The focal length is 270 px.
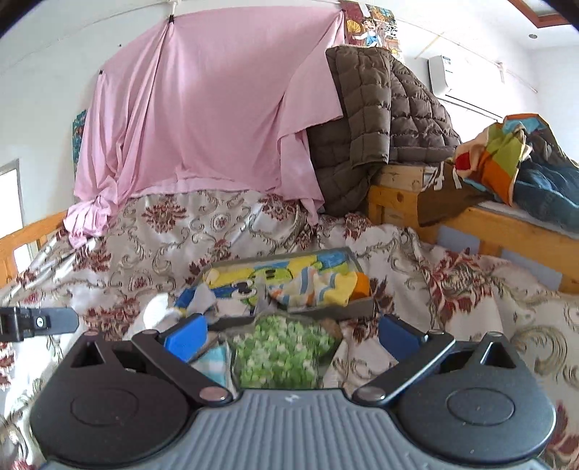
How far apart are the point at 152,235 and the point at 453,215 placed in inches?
30.46

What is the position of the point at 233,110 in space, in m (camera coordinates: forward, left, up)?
(1.067, 0.270, 0.631)

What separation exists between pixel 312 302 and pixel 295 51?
4.019 ft

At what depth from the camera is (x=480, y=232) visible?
420 millimetres

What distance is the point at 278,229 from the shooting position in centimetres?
78.3

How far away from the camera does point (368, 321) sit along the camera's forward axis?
42.9cm

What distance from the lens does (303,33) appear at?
1.034 m

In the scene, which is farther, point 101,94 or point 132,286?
point 101,94

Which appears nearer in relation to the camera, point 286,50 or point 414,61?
point 286,50

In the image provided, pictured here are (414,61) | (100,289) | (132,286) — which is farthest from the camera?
(414,61)

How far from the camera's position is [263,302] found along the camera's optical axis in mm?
448

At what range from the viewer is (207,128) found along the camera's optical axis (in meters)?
1.053

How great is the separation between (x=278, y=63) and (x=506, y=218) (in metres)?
1.176

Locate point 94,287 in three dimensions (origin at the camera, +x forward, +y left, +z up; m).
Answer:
(0.501, 0.468, -0.087)

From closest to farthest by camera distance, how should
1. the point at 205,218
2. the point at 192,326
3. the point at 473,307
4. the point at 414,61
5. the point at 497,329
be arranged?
the point at 192,326 → the point at 497,329 → the point at 473,307 → the point at 205,218 → the point at 414,61

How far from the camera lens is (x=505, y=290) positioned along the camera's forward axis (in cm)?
27.9

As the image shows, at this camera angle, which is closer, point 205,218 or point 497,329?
point 497,329

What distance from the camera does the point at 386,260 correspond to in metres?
0.532

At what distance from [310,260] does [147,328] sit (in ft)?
1.384

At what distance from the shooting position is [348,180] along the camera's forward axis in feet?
2.762

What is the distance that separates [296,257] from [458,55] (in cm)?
193.3

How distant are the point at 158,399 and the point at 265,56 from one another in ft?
4.560

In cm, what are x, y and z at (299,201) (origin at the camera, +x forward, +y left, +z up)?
(90.1, -1.9, 16.7)
